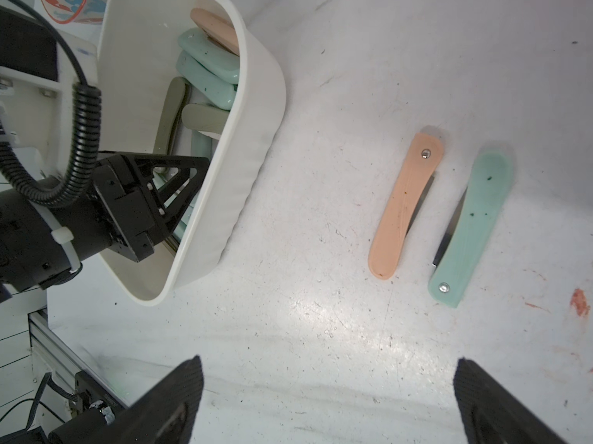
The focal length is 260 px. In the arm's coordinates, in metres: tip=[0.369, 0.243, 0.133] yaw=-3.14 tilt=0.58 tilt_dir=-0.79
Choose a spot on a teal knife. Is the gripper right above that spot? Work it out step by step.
Teal knife: pixel (470, 231)
Where the gripper would land: (391, 288)
Offset right in the picture ≈ 0.050 m
Offset up in the picture ≈ 0.044 m
Picture right, in the arm's axes = (cos(yaw), sin(yaw)) = (cos(-3.14), sin(-3.14)) = (-1.000, -0.002)
Picture up, in the arm's axes = (-sin(yaw), cos(yaw)) = (0.002, -1.000)
Move = offset right × picture right + offset up × picture up = 0.050 × (-1.000, -0.002) + 0.044 × (0.002, -1.000) = (-0.050, -0.044) m
New position = tip + move = (0.369, 0.243) + (-0.050, -0.044) = (0.319, 0.199) m
Length of the move = √((-0.050)² + (-0.044)²) = 0.067 m
Lined up (within 0.02 m)? 0.067 ≥ 0.02, so no
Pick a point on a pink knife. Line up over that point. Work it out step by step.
Pink knife: pixel (402, 208)
Where the gripper would land: (391, 288)
Offset right in the picture ≈ 0.008 m
Offset up in the picture ≈ 0.058 m
Picture right, in the arm's axes = (cos(yaw), sin(yaw)) = (cos(-3.14), sin(-3.14)) = (-1.000, -0.002)
Picture up, in the arm's axes = (-sin(yaw), cos(yaw)) = (0.002, -1.000)
Move = offset right × picture right + offset up × picture up = 0.008 × (-1.000, -0.002) + 0.058 × (0.002, -1.000) = (-0.008, -0.058) m
New position = tip + move = (0.369, 0.243) + (-0.008, -0.058) = (0.361, 0.185) m
Length of the move = √((-0.008)² + (-0.058)²) = 0.059 m
Already lined up (within 0.02 m)? 0.059 ≥ 0.02, so no
